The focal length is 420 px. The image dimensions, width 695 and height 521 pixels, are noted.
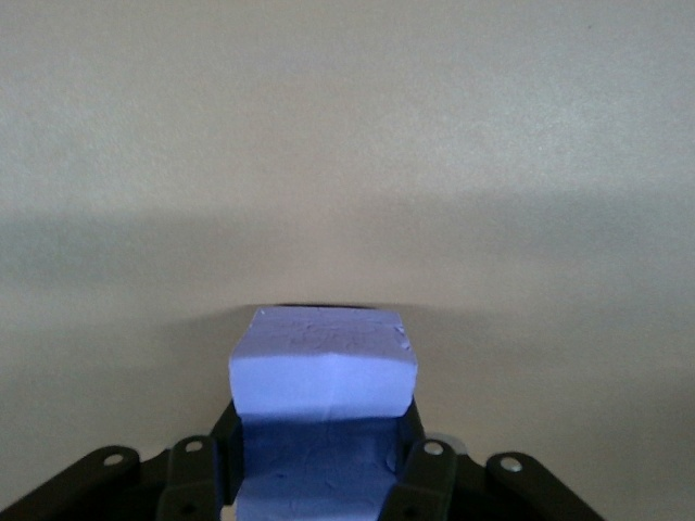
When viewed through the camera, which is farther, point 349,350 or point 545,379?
point 545,379

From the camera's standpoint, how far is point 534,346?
208 mm

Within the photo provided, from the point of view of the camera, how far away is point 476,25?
0.179m

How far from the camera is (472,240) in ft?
0.641

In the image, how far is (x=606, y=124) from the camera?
19.1cm

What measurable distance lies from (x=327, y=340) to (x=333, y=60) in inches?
4.62

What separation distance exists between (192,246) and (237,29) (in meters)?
0.093

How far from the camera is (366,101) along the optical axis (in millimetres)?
181

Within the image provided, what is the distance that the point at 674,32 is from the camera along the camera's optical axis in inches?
7.31

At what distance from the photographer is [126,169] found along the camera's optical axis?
0.586 feet

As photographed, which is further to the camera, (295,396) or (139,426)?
(139,426)

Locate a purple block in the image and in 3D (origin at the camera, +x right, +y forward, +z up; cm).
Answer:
(323,376), at (-0.9, 13.2, -3.5)

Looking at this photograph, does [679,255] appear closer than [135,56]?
No

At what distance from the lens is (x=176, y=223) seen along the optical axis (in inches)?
7.25

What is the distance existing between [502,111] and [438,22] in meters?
0.047

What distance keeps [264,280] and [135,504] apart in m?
0.104

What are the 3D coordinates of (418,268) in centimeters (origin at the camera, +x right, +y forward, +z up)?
(3.1, 19.6, -0.2)

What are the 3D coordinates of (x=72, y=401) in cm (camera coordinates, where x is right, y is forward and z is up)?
(-13.0, 19.4, -6.3)
